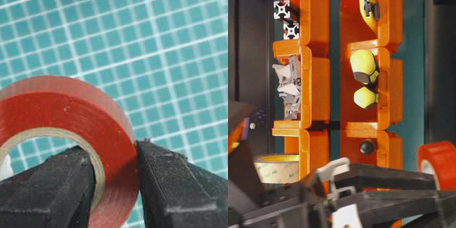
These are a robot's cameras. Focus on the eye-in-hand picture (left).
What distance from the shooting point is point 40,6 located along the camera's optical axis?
282 mm

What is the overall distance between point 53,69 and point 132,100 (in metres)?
0.052

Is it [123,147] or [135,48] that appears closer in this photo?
[123,147]

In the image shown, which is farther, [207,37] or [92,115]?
[207,37]

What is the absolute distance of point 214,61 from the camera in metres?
0.279

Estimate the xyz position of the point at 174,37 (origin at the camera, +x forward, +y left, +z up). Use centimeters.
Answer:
(27.8, -3.6, 4.6)

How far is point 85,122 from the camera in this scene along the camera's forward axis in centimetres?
14.7

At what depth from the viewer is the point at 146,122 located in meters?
0.288

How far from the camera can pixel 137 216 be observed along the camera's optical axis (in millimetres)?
299

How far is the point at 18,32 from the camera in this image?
285 millimetres

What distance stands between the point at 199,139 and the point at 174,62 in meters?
0.050

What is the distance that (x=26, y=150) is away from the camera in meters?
0.297

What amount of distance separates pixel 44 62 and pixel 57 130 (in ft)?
0.476

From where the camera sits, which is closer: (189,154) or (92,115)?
(92,115)

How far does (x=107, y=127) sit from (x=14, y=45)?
15.7cm

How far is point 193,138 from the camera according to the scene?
0.287 meters

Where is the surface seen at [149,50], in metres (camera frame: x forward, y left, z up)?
(0.281, -0.022, 0.038)

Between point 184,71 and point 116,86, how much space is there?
0.139 ft

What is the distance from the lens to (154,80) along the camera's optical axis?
284 millimetres

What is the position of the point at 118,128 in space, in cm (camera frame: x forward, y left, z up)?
(14.8, -0.1, -0.5)
